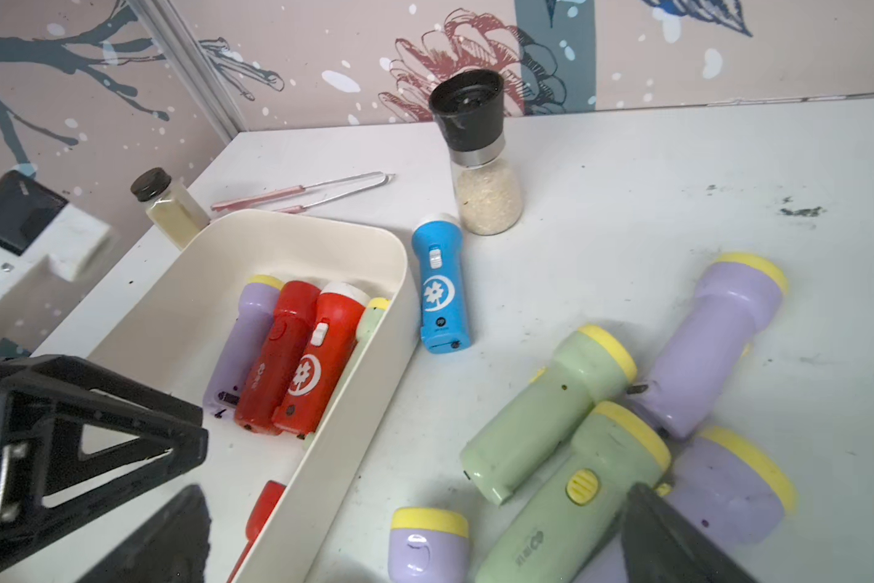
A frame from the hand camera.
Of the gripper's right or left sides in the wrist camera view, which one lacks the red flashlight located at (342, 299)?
right
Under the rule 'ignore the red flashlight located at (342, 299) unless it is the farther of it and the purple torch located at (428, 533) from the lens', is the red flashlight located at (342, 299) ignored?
no
